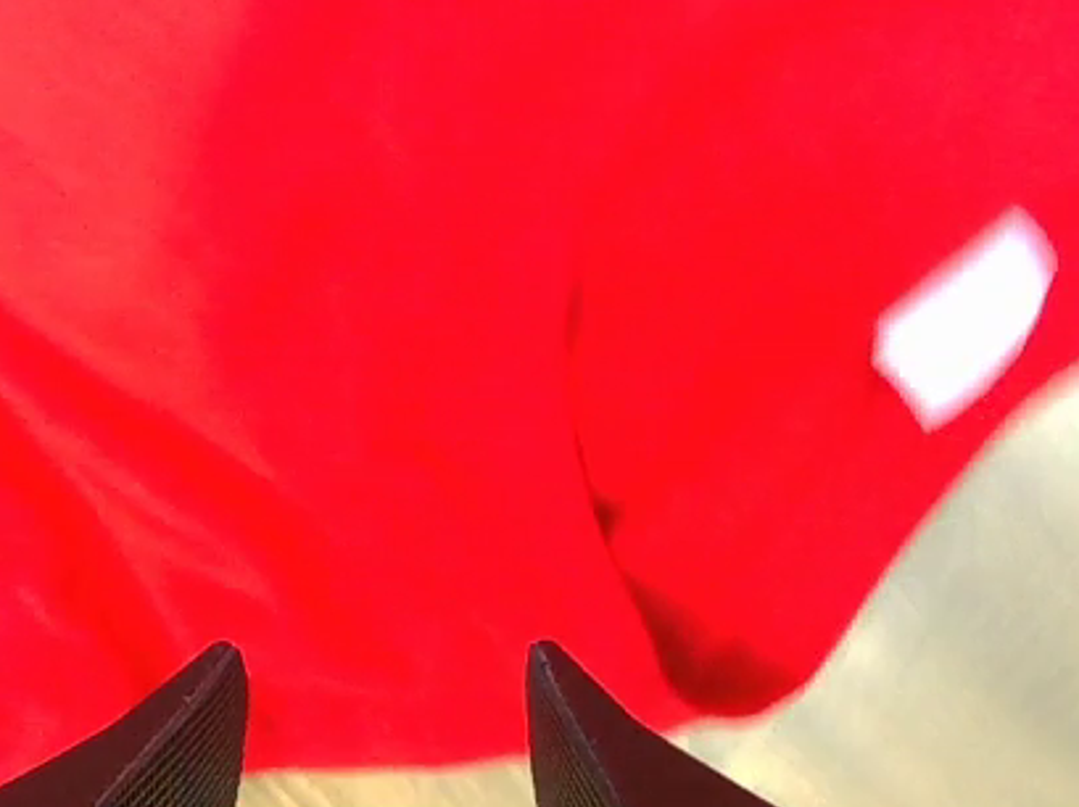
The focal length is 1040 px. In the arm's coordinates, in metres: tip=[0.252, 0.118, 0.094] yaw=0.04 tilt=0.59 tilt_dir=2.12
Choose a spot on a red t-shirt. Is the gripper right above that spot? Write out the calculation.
Red t-shirt: at (370, 288)
Spot straight below the gripper: (502, 501)
Error right in the image ≈ -0.028 m
Error up in the image ≈ 0.042 m
Image right, in the arm's axes = (cos(yaw), sin(yaw)) = (cos(0.04), sin(0.04)) = (0.999, 0.040)
Image up, in the arm's axes = (-sin(yaw), cos(yaw)) = (-0.040, 0.999)
Move = error right · image right + error up · image up = -0.028 · (0.999, 0.040) + 0.042 · (-0.040, 0.999) = (-0.030, 0.041) m
Goal = tip + move = (0.252, 0.118) + (-0.030, 0.041) = (0.222, 0.159) m
Distance to move = √((-0.030)² + 0.041²) = 0.051 m
Lined up (within 0.02 m)? 0.051 ≥ 0.02, so no
